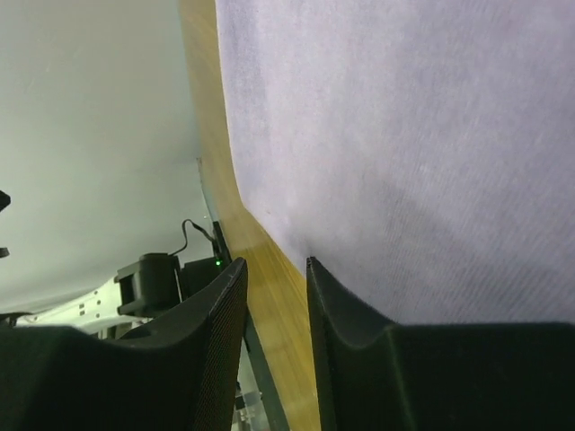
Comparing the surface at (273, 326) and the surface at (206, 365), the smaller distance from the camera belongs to the surface at (206, 365).
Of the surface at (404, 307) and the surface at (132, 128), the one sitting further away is the surface at (132, 128).
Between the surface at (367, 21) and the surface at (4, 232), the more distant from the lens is the surface at (4, 232).
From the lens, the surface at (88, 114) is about 61.7 cm away.
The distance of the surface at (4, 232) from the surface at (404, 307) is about 83.6 cm.
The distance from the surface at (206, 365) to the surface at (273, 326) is 22.4 cm.
